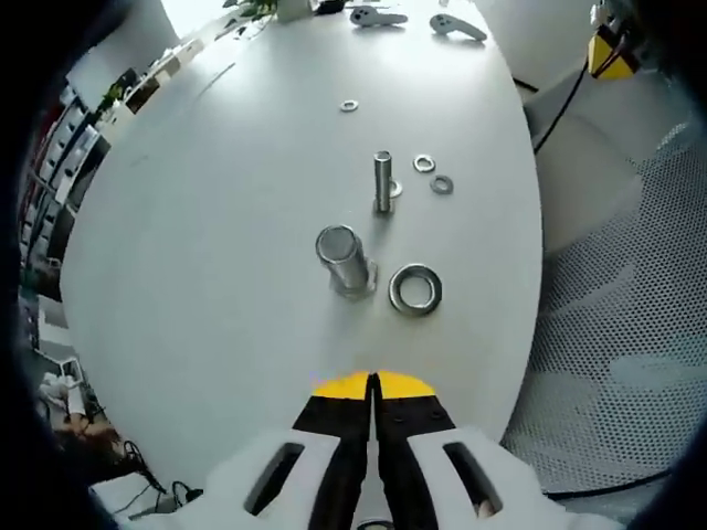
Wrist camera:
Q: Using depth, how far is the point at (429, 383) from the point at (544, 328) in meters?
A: 0.107
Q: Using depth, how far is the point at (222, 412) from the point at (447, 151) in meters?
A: 0.301
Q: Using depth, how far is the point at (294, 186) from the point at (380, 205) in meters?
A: 0.081
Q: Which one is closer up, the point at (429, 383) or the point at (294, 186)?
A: point at (429, 383)
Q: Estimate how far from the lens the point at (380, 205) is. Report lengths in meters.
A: 0.158
